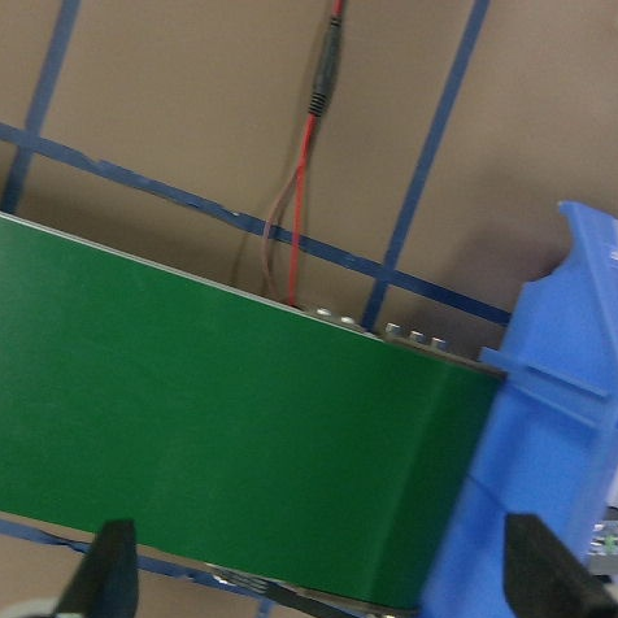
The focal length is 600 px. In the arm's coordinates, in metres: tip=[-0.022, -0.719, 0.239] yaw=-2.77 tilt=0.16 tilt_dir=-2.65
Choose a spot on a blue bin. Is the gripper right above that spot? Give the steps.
Blue bin: pixel (564, 409)
Where the gripper would land: (247, 394)
Gap right in the image ≈ 0.162 m
Gap up in the image ≈ -0.008 m
Image right, in the arm's axes = (cos(yaw), sin(yaw)) = (cos(-2.77), sin(-2.77)) = (-0.932, -0.363)
Image up, in the arm's axes = (-sin(yaw), cos(yaw)) = (0.363, -0.932)
Move = gap right × image right + gap up × image up = 0.162 × (-0.932, -0.363) + (-0.008) × (0.363, -0.932) = (-0.154, -0.051) m
New position = tip + move = (-0.022, -0.719) + (-0.154, -0.051) = (-0.176, -0.770) m
Distance to move = √((-0.154)² + (-0.051)²) = 0.162 m
Lined up (within 0.02 m)? 0.162 ≥ 0.02, so no
